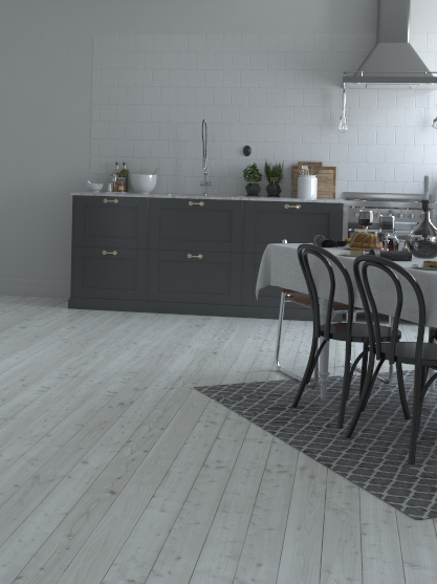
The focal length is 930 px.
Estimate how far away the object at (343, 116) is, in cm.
834.8
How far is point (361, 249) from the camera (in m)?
5.29
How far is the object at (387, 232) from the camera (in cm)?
492.6
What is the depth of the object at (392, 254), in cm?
469.1
